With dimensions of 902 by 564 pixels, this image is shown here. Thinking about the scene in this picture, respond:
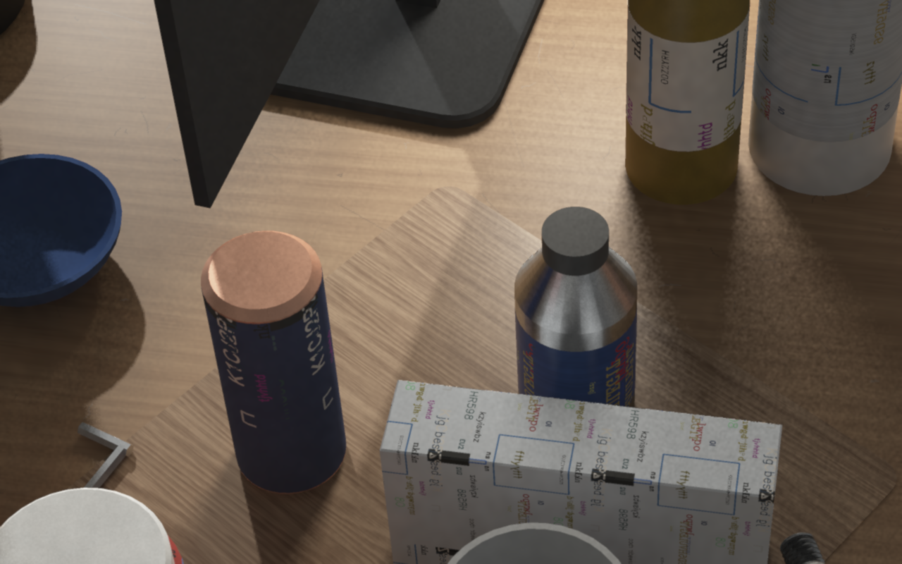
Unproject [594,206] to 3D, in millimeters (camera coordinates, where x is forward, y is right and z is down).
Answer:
(1149, 75, -39)

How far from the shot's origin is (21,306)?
1102 mm

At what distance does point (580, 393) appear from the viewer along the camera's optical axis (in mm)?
1013

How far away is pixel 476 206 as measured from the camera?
1152mm

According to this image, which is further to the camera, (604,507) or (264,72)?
(264,72)

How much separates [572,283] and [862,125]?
0.727 ft

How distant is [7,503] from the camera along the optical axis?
104.2cm

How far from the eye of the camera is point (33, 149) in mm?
1197

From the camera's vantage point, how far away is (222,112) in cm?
102.0

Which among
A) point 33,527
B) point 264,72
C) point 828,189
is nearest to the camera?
point 33,527

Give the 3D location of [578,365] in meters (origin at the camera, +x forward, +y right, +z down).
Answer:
(0.997, 0.058, 0.038)

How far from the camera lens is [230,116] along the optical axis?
1.031m

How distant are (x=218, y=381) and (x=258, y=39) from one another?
6.72 inches

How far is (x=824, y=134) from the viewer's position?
3.649 feet

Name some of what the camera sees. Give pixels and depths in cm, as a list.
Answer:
- can [275, 359]: 95.6 cm
- bottle [576, 314]: 97.8 cm

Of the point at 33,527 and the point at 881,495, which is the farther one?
the point at 881,495

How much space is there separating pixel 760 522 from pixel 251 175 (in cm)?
38.0

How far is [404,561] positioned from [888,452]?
236mm
